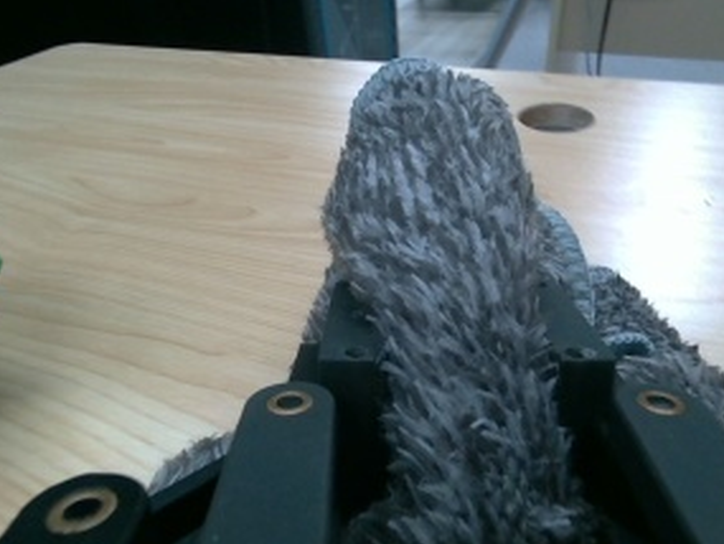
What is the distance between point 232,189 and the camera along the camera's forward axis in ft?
1.073

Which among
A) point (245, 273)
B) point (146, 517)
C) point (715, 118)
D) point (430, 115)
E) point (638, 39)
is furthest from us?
point (638, 39)

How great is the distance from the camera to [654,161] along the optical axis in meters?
0.304

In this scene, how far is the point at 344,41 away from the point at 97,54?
1.362 metres

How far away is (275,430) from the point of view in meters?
0.066

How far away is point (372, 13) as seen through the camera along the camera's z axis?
1855 mm

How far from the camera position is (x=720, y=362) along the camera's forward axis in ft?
0.618

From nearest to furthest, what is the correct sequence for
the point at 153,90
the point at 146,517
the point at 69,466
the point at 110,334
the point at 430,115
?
the point at 146,517
the point at 430,115
the point at 69,466
the point at 110,334
the point at 153,90

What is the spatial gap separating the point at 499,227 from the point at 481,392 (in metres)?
0.029

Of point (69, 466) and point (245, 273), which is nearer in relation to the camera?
point (69, 466)

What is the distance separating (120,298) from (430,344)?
21.3 centimetres

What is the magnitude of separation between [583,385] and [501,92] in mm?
368

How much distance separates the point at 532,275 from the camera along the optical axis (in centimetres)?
8.6

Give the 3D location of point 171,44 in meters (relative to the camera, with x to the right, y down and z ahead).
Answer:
(-0.483, -0.580, 1.448)

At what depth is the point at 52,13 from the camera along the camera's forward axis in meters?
1.275

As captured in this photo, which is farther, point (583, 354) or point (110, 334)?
point (110, 334)

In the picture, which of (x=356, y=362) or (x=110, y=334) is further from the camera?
(x=110, y=334)

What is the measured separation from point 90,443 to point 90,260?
118mm

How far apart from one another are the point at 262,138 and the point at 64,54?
359 mm

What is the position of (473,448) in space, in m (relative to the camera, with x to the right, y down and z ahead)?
(0.015, 0.023, 0.072)

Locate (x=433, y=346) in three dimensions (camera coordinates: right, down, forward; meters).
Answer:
(0.010, 0.011, 0.079)

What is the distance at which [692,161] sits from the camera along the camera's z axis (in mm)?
300

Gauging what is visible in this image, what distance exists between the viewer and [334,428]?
0.219 ft
